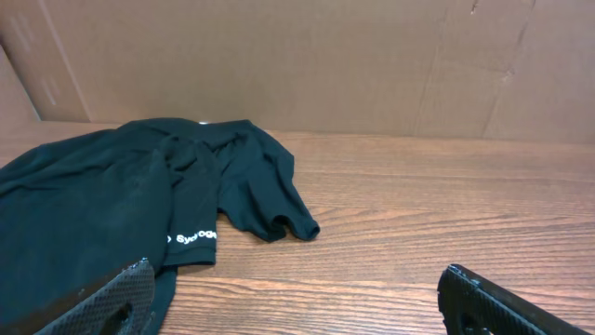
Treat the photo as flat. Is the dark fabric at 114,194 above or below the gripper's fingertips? Above.
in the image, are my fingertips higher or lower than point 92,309 Higher.
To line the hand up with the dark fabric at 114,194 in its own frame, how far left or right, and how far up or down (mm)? left: 232; down: 125
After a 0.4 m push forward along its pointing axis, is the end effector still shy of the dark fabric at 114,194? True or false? False.
